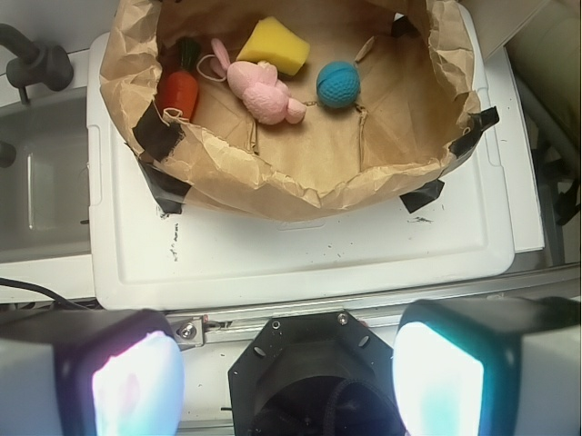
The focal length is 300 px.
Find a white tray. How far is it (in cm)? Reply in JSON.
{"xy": [300, 259], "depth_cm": 28.2}
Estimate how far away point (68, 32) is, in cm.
28.9
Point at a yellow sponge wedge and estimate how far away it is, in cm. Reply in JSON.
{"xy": [274, 46], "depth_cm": 25.9}
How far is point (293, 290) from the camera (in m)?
0.277
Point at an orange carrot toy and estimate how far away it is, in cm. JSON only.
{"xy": [179, 91], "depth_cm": 27.3}
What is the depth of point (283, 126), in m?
0.293
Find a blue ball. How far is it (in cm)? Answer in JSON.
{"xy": [338, 84], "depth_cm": 25.8}
